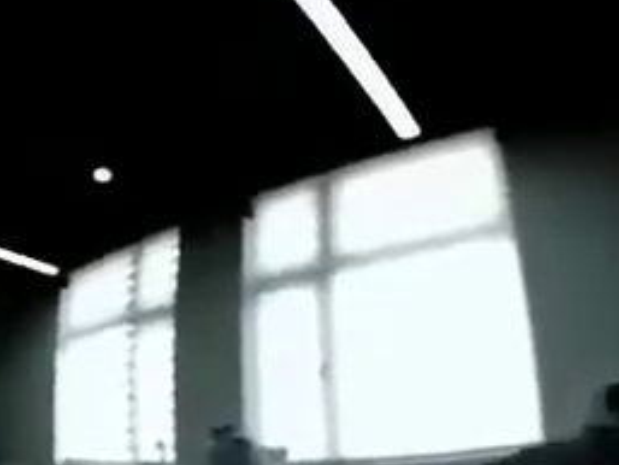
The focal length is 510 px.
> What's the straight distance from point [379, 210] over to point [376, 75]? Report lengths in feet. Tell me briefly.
They're about 3 ft apart.
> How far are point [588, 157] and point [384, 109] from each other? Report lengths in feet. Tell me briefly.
Around 4 ft.
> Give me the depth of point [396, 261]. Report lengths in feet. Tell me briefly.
The depth is 9 ft.
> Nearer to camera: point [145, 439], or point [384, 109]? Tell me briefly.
That's point [384, 109].
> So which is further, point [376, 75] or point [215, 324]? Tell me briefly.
Point [215, 324] is the farther one.
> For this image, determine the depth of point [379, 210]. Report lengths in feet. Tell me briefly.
Maybe 10 ft.
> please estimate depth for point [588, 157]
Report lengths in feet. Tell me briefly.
Depth: 8 ft.
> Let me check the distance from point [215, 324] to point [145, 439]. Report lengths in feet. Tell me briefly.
Just about 3 ft.
